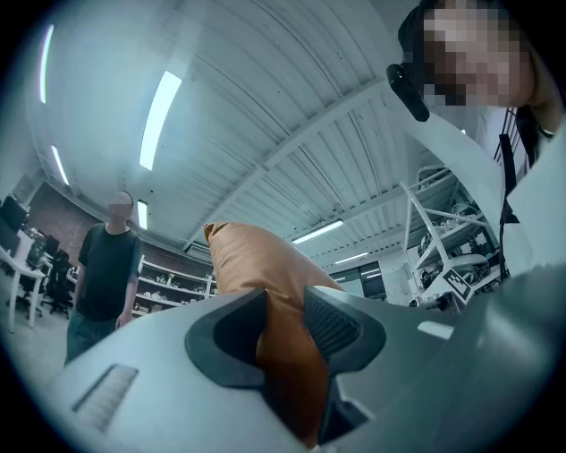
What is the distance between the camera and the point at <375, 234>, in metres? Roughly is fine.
roughly 3.64 metres

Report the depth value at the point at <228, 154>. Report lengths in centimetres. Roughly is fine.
roughly 158 centimetres

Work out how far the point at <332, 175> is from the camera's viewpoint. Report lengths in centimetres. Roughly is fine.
roughly 195 centimetres

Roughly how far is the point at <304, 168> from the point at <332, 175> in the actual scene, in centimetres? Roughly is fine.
roughly 47 centimetres

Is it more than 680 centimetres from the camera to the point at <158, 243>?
nope

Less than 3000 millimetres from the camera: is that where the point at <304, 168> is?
yep

